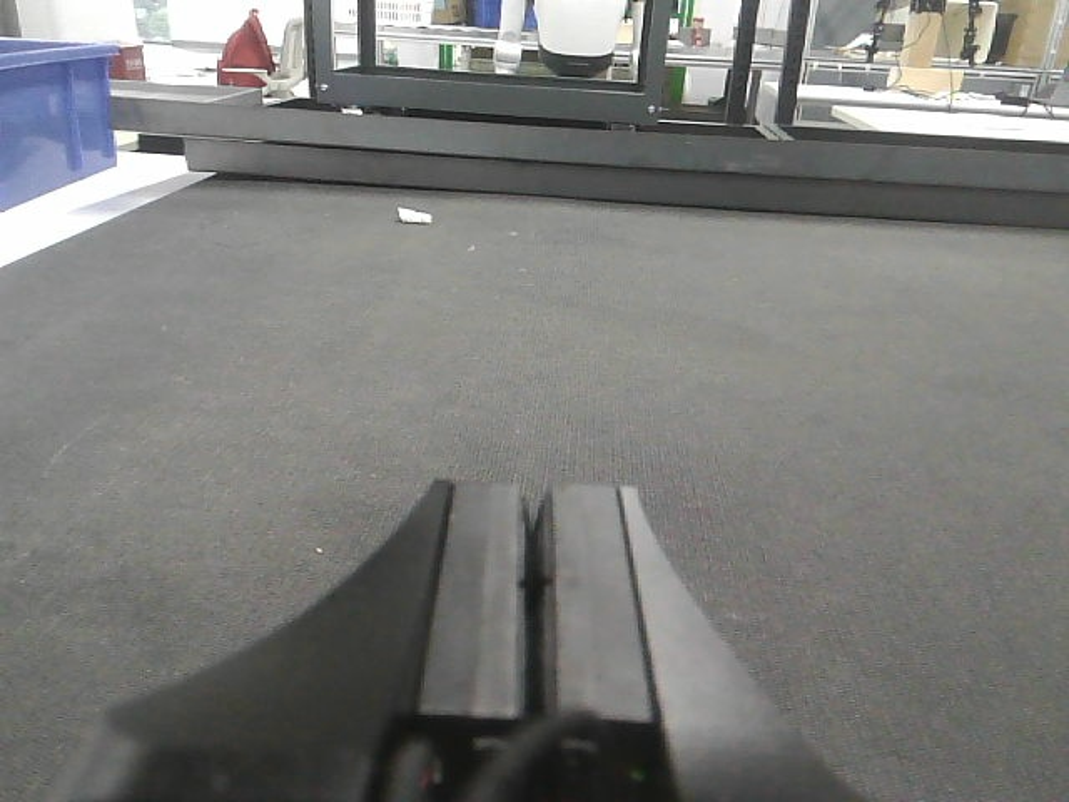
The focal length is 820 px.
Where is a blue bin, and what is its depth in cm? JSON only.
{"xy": [50, 117], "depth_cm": 85.7}
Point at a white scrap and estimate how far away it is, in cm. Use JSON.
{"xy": [413, 216], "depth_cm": 84.9}
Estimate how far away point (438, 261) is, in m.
0.73
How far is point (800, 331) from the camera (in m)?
0.61
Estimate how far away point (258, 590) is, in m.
0.32
